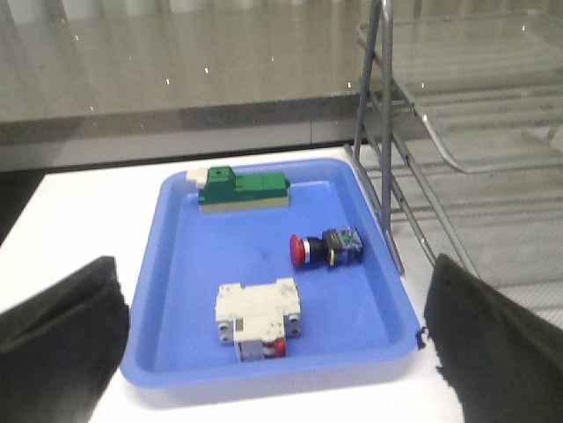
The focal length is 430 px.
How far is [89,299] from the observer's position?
84mm

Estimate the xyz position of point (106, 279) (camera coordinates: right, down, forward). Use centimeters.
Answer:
(-3.6, 1.8, 9.0)

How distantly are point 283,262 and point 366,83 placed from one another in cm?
24.0

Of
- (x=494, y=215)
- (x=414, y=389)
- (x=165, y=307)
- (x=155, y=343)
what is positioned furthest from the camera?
(x=494, y=215)

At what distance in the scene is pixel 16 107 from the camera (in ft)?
2.169

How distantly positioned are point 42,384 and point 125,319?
0.090 ft

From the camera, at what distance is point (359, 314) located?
0.426 meters

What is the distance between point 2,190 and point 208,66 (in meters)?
0.395

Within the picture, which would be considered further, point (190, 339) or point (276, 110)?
point (276, 110)

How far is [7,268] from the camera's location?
20.15 inches

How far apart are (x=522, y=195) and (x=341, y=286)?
275 millimetres

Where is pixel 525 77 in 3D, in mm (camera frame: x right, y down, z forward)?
(277, -130, 495)

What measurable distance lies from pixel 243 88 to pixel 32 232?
35.8cm

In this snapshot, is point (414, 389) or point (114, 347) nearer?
point (114, 347)

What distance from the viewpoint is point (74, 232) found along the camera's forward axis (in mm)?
559

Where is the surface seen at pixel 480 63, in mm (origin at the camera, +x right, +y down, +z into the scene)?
(246, -158, 538)

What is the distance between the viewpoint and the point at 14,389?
64mm

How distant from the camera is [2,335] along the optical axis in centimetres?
6.4

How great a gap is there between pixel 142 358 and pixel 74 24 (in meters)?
0.990

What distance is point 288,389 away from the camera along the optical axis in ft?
1.189

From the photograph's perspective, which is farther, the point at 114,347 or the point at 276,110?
the point at 276,110

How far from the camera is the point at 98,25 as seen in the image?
1068 millimetres

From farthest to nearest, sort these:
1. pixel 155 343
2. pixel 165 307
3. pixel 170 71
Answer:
pixel 170 71
pixel 165 307
pixel 155 343
